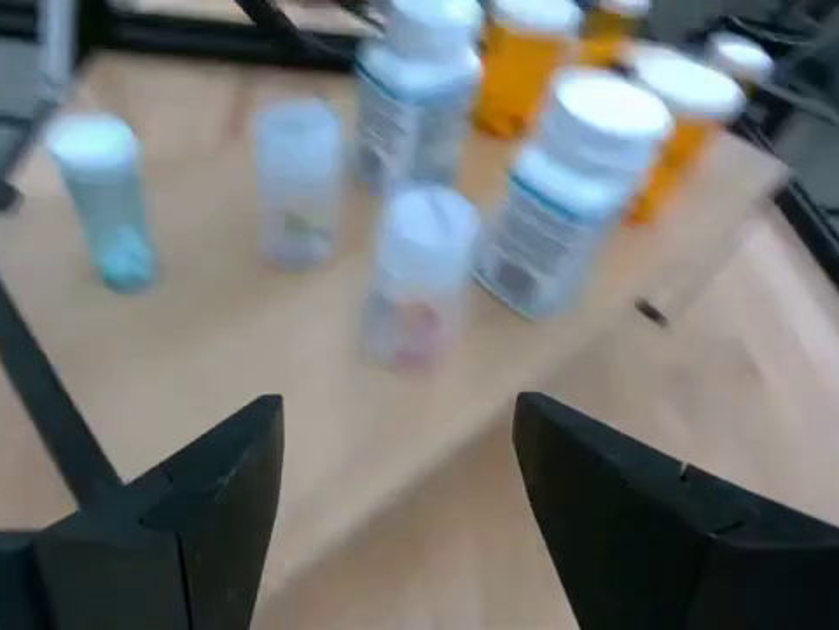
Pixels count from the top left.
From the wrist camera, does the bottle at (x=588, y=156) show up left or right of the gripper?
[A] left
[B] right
[B]

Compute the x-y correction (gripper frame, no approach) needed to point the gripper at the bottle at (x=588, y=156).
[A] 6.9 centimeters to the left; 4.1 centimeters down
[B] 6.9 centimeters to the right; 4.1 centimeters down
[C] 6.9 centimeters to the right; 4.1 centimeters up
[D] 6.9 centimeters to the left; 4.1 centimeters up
[C]

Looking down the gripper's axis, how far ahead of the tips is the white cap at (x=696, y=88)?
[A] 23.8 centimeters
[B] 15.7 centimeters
[B]

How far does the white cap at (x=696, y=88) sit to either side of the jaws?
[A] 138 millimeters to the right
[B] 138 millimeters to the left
[A]

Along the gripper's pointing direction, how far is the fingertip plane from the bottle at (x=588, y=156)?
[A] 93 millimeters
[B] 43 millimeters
[A]

